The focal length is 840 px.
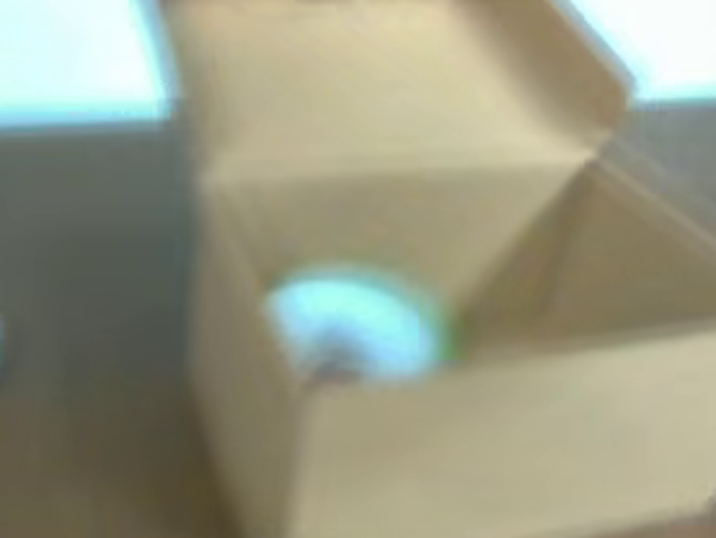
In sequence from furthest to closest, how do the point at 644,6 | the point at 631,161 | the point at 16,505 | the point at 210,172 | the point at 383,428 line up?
the point at 644,6
the point at 631,161
the point at 210,172
the point at 16,505
the point at 383,428

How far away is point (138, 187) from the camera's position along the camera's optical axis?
53.3cm

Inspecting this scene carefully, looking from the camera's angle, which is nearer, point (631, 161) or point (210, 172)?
point (210, 172)

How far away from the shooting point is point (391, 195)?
375 mm

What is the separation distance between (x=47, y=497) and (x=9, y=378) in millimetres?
76

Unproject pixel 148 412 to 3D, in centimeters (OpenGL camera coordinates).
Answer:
(-9.3, -6.3, -36.1)

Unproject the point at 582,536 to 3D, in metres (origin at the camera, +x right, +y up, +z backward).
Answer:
(0.088, -0.106, -0.338)

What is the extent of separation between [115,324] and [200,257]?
9.2 cm

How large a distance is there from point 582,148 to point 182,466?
0.234m

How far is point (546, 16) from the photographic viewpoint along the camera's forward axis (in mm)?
439

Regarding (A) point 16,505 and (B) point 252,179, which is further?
(B) point 252,179

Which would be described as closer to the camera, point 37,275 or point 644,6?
point 37,275

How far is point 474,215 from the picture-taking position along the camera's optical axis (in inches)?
15.73

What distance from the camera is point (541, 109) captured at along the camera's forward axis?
16.76 inches

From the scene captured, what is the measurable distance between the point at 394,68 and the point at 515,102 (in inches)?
2.41

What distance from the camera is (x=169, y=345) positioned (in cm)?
40.4

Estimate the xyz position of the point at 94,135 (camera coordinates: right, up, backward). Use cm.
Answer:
(-18.8, 9.5, -58.7)

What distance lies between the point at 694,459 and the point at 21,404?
0.276 meters

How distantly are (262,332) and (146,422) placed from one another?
0.114 m

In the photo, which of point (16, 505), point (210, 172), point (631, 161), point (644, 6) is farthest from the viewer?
point (644, 6)

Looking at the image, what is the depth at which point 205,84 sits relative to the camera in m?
0.379

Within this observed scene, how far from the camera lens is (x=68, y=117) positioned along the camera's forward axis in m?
0.605

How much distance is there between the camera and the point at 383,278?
0.399 metres
